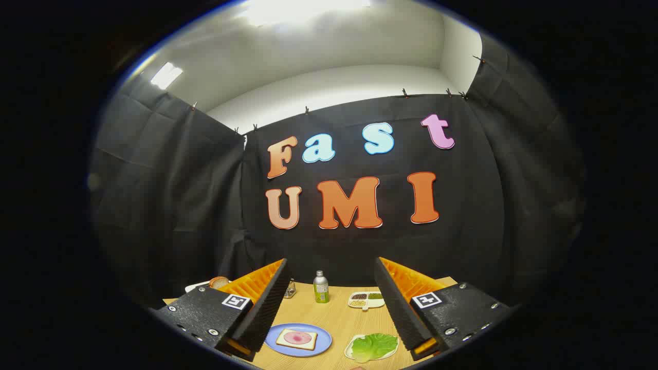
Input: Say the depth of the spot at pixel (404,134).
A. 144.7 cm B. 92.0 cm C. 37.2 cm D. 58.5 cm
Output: B
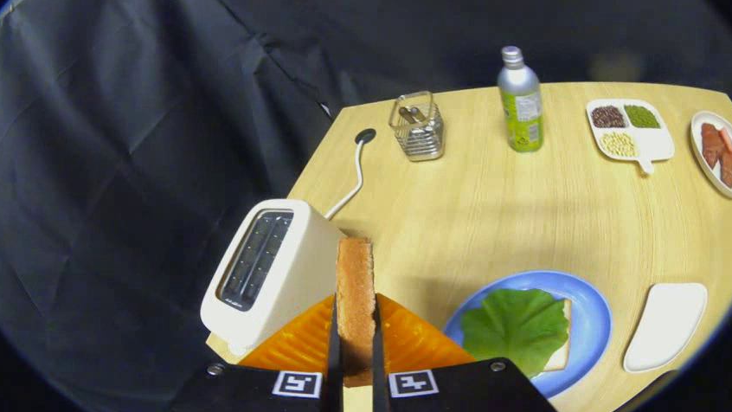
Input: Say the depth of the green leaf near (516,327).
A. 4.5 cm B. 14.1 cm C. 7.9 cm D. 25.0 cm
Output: D
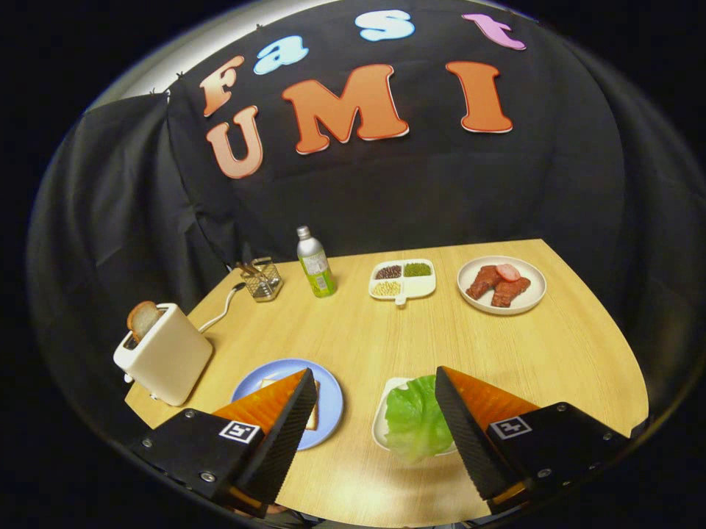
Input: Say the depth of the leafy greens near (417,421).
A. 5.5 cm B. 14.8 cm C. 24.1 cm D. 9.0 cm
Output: C
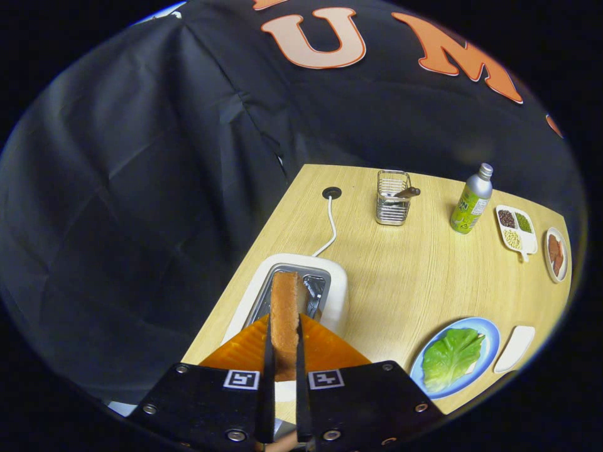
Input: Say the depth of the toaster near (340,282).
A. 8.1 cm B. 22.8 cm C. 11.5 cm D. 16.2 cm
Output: B
